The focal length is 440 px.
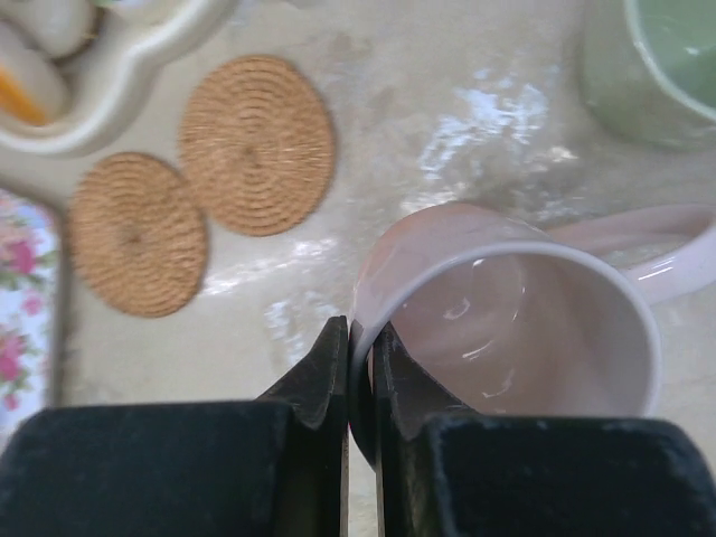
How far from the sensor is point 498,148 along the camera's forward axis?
22.1cm

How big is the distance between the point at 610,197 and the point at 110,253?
0.982 ft

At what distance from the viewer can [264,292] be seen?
0.271 meters

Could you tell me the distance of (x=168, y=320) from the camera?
293 millimetres

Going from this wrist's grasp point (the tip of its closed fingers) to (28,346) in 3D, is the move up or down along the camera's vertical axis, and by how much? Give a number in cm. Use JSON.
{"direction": "down", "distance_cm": 3.6}

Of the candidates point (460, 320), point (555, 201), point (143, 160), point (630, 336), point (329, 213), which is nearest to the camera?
point (630, 336)

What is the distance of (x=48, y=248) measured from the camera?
30.6 cm

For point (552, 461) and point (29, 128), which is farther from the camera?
point (29, 128)

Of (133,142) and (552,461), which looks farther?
(133,142)

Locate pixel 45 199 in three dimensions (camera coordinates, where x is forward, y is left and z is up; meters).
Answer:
(0.301, 0.222, 0.052)

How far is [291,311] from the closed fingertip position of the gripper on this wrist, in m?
0.127

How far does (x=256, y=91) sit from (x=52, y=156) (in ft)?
0.484

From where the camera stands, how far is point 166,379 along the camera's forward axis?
0.303m

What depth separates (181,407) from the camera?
3.4 centimetres

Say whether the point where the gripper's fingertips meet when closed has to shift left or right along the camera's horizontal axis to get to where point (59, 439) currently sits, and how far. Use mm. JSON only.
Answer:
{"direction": "left", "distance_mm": 21}

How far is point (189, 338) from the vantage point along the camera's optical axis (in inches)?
11.48

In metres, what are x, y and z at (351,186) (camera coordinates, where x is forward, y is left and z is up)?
(0.244, 0.008, 0.049)

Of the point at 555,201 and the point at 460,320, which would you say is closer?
the point at 460,320

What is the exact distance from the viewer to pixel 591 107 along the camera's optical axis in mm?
207

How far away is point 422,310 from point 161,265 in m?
0.181

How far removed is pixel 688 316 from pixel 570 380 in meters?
0.100

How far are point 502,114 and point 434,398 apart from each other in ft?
0.589

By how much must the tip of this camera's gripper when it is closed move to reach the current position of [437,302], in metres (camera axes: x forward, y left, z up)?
(0.043, -0.032, 0.006)

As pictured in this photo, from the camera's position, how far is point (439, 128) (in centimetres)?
22.7

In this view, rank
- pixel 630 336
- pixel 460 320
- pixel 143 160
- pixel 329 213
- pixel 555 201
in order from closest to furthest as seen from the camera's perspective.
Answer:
1. pixel 630 336
2. pixel 460 320
3. pixel 555 201
4. pixel 329 213
5. pixel 143 160

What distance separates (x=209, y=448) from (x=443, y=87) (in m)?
0.224

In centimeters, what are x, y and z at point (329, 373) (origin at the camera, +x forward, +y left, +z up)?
(9.5, 0.8, -2.1)
